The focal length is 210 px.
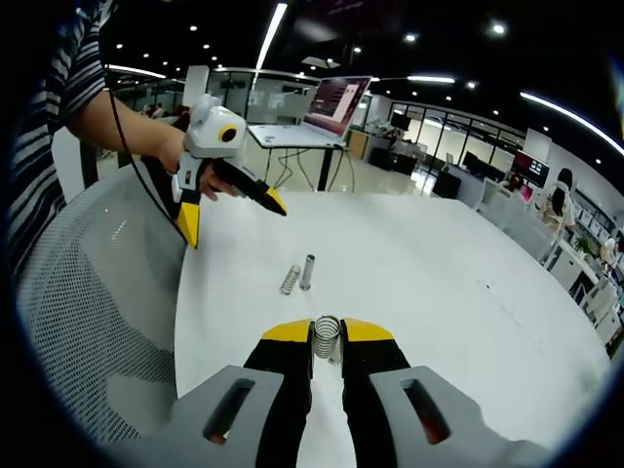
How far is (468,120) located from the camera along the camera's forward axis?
3810mm

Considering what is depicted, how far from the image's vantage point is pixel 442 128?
439.4 centimetres

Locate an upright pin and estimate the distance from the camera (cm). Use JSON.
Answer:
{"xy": [309, 272], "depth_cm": 28.0}

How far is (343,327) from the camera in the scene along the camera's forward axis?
10.2 cm

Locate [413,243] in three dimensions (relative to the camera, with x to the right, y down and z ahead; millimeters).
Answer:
(230, 30, 471)

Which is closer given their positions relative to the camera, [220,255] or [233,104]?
[220,255]

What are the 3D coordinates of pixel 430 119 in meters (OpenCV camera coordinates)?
(3.072, -3.120, 4.558)

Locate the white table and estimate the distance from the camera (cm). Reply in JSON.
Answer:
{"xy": [409, 253], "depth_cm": 42.7}

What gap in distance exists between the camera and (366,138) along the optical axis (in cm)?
462.9

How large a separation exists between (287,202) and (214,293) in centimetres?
33.5

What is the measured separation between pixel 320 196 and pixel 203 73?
6047 millimetres

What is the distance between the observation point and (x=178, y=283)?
266 mm

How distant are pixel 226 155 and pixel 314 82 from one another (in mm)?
6118

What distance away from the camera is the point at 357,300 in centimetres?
29.1

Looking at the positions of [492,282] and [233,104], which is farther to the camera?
[233,104]

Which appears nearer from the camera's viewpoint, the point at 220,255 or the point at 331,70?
the point at 220,255

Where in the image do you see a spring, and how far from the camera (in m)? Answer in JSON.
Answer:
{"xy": [327, 331], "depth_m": 0.114}

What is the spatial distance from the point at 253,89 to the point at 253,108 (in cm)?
60.7

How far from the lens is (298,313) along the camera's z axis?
25.6 centimetres

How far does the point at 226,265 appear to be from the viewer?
30.3cm
